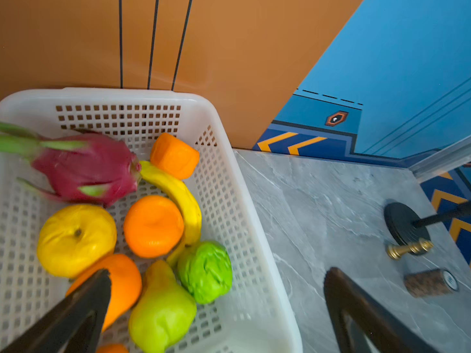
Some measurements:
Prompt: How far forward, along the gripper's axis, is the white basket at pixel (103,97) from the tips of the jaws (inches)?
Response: The white basket at pixel (103,97) is 8.9 in ahead.

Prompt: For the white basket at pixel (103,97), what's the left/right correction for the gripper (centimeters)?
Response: Something like 15.1 cm to the left.

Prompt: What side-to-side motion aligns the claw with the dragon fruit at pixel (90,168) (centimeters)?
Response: Looks like 14.7 cm to the left.

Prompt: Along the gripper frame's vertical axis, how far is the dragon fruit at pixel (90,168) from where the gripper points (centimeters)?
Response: The gripper's vertical error to the dragon fruit at pixel (90,168), expressed in its own frame, is 3.5 cm down.

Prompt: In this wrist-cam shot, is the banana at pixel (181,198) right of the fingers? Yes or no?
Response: No

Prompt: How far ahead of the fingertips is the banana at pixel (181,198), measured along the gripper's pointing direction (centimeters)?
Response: Around 20.0 cm to go.

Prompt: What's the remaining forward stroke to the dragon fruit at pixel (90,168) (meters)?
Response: Approx. 0.155 m.

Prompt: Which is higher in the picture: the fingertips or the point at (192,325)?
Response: In the picture, the fingertips appear higher than the point at (192,325).

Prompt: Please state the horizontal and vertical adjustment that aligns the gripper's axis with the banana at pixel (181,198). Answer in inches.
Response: The sideways and vertical offset from the gripper's axis to the banana at pixel (181,198) is 2.2 in to the left and 4.3 in down.

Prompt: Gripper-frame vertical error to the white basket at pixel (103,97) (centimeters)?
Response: For the arm to point straight at the white basket at pixel (103,97), its up/down shift in gripper coordinates is 2.6 cm up.

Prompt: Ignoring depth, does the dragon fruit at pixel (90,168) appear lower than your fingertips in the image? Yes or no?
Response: No.

